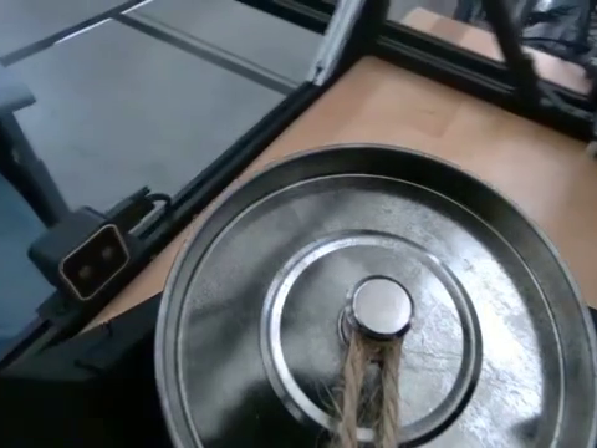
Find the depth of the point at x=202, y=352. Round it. ~8 cm
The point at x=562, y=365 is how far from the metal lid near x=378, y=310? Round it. ~4 cm
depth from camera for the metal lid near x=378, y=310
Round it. ~7 cm
